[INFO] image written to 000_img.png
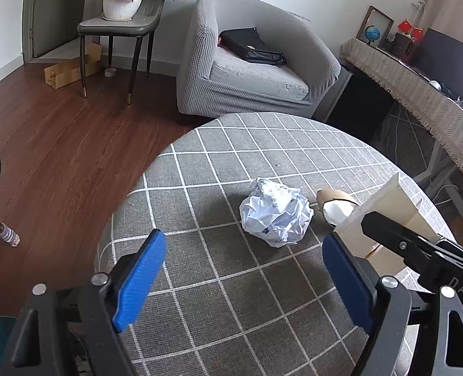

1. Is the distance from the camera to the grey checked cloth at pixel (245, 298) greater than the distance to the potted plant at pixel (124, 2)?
Nope.
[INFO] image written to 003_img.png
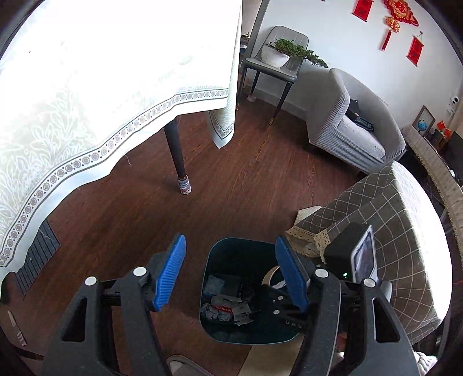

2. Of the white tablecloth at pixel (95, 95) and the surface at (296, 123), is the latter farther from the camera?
Yep.
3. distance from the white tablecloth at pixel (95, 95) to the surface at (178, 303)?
58.2 centimetres.
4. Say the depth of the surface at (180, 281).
52.4 centimetres.
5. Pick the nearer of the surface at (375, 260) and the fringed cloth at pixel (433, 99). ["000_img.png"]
The surface at (375, 260).
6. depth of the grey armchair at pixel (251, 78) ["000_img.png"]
89.1 centimetres.
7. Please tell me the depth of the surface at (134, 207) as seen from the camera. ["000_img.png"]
16.4 centimetres.
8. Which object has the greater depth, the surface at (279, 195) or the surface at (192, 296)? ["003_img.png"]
The surface at (279, 195).
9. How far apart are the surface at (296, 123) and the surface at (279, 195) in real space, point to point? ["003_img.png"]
93.8 centimetres.
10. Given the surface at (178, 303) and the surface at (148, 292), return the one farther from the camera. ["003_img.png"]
The surface at (178, 303).
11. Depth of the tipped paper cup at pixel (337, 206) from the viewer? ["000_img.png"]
19.6 centimetres.
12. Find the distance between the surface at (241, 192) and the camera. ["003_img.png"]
81.9 centimetres.
